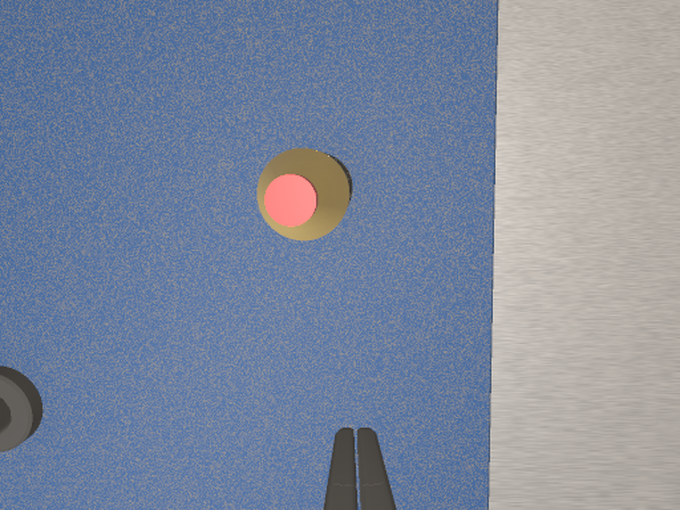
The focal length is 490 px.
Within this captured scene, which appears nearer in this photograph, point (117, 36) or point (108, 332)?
point (117, 36)

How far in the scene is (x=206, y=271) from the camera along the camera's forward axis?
1.620 feet

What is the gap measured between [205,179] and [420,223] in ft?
0.69

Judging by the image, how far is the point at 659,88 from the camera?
1.03 meters

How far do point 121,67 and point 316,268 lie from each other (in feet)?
0.86

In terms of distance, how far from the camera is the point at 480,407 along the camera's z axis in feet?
1.66

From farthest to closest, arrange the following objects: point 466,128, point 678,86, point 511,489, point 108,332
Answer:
point 511,489 > point 678,86 > point 108,332 > point 466,128

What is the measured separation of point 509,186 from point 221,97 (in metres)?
0.78

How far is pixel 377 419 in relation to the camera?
51.3 cm

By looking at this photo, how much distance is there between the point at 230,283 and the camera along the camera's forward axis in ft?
1.62

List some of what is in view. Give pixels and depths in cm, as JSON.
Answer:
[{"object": "bottle", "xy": [300, 194], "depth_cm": 28.5}]

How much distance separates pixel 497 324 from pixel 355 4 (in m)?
0.87

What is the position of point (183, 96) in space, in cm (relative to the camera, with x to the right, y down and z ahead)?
(-14.7, -14.9, 46.5)

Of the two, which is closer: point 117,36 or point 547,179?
point 117,36

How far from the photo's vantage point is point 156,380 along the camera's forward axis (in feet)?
1.70

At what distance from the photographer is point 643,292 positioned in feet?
3.64

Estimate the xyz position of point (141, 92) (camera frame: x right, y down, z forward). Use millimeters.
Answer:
(-187, -153, 466)

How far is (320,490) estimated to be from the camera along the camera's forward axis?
1.740ft
